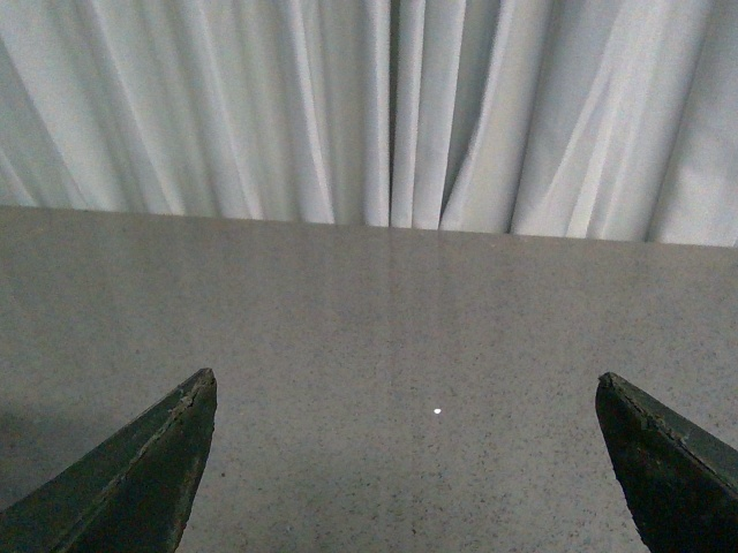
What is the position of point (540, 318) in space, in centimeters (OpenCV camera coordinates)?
(18.3, 3.9, 49.0)

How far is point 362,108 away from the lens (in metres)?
0.616

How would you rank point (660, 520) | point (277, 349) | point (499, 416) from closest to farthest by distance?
point (660, 520) → point (499, 416) → point (277, 349)

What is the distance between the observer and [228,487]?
328 mm

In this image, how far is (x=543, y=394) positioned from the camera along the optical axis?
1.302 feet

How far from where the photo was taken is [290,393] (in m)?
0.407

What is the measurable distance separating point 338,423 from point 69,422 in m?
0.229

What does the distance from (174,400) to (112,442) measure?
0.013 metres

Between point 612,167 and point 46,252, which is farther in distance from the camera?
point 46,252

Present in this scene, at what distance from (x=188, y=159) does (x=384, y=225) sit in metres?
0.329

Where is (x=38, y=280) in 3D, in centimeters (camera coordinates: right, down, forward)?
(-42.8, -0.2, 58.9)

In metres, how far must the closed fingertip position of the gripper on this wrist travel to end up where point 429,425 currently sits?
0.290

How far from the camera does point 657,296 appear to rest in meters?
0.517

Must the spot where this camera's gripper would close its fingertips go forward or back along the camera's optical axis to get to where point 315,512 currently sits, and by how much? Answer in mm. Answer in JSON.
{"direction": "forward", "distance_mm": 210}

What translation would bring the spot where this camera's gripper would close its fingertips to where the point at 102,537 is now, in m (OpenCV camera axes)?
(-0.045, 0.013, -0.037)

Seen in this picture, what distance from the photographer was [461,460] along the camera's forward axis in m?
0.343

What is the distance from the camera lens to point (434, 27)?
512 mm

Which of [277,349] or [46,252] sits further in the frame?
[46,252]

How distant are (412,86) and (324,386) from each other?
0.374 metres

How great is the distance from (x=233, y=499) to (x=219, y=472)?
2.6 cm

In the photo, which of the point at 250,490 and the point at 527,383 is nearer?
the point at 250,490

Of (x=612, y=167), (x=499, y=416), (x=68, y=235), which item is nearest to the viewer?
(x=499, y=416)

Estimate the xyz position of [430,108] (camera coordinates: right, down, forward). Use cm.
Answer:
(7.6, -21.5, 56.9)

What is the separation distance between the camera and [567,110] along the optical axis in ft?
1.735

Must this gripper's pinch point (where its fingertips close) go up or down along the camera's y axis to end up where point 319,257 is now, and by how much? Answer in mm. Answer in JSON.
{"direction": "up", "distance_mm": 56}

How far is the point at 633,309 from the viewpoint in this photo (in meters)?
0.499

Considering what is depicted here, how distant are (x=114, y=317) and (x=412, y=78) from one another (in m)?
0.445
